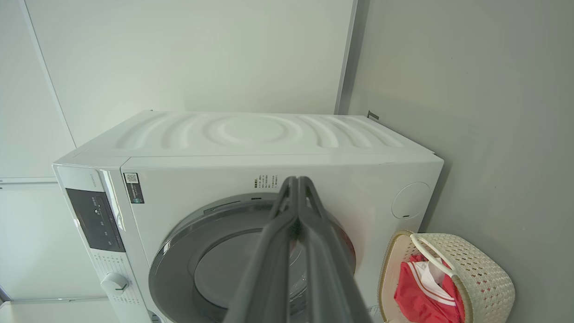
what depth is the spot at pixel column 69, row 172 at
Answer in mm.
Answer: 305
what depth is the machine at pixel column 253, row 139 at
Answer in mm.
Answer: 404
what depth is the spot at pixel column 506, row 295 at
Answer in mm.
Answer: 305
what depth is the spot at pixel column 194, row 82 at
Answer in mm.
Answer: 641
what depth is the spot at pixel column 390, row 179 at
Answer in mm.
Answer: 376
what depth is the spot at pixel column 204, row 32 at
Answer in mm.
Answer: 605
